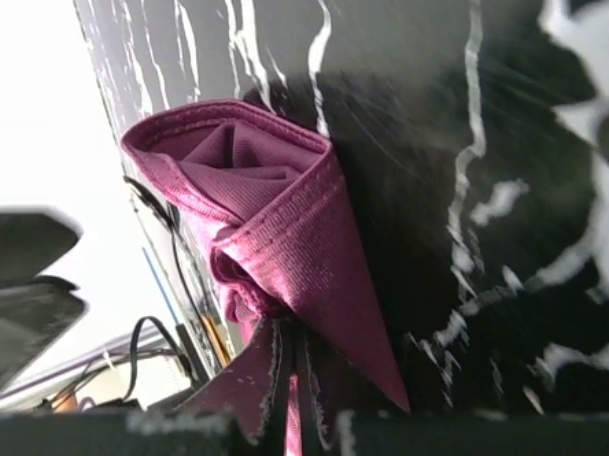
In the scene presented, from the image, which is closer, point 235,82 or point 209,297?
point 235,82

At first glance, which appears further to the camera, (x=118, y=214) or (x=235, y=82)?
(x=118, y=214)

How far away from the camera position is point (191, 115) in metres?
0.145

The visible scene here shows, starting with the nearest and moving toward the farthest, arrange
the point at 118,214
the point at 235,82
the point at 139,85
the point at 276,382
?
1. the point at 276,382
2. the point at 235,82
3. the point at 139,85
4. the point at 118,214

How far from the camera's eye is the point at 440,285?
0.308 feet

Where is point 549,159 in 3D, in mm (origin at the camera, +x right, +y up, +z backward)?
(29, 8, -63)

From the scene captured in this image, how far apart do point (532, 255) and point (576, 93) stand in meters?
0.023

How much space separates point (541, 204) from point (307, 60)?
61 mm

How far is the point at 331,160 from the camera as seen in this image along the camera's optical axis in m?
0.109

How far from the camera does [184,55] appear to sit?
0.197m

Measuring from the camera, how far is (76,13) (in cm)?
53.0

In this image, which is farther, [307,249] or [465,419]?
[307,249]

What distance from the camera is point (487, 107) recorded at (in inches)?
2.73

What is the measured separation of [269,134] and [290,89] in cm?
1.4

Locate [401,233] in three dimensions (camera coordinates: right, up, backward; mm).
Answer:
(18, -1, -100)

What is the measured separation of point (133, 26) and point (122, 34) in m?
0.043

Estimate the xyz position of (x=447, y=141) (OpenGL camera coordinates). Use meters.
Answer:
(0.021, 0.013, -0.079)

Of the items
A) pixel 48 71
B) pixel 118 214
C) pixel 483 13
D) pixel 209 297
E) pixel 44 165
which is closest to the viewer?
pixel 483 13

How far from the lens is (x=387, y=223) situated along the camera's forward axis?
0.340ft

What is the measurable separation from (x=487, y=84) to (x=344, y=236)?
49mm

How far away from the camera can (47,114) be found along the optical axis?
589mm

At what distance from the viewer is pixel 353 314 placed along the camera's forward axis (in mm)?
113

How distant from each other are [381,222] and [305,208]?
15 mm
